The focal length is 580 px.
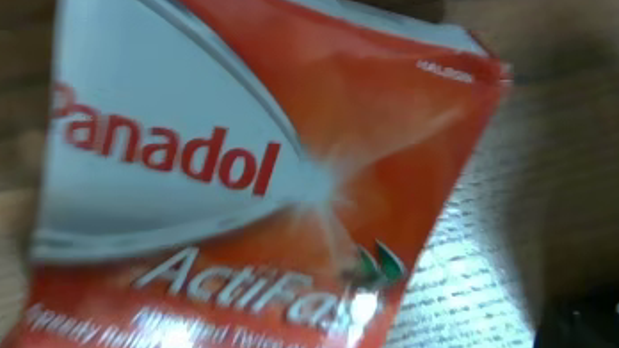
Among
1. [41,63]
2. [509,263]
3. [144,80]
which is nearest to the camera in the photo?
[144,80]

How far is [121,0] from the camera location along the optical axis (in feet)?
0.259

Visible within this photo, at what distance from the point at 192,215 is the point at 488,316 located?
0.292 ft

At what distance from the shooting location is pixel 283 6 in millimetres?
84

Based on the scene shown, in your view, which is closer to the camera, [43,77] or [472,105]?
[472,105]

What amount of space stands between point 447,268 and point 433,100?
62 millimetres

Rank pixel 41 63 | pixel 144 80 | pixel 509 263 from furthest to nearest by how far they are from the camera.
pixel 509 263, pixel 41 63, pixel 144 80

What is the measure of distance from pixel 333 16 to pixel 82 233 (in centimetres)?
5.1

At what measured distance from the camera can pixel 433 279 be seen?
143 millimetres

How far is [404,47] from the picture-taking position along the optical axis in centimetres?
8.9

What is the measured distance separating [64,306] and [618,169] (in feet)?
0.392

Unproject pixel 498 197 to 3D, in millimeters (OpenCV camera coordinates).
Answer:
(42, 5, 137)

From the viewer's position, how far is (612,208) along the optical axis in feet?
0.461

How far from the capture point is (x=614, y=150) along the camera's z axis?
0.443ft

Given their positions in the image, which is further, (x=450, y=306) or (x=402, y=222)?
(x=450, y=306)

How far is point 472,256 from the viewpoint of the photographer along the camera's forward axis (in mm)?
142

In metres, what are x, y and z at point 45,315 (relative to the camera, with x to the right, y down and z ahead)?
(-0.044, 0.023, 0.094)

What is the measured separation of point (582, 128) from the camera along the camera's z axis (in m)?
0.133

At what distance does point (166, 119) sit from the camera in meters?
0.084

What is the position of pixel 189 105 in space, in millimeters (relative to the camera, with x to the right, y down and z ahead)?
(-18, -10, 84)

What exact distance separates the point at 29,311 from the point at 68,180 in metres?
0.025

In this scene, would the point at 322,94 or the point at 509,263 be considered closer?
the point at 322,94

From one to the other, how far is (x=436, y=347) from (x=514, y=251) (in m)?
0.031
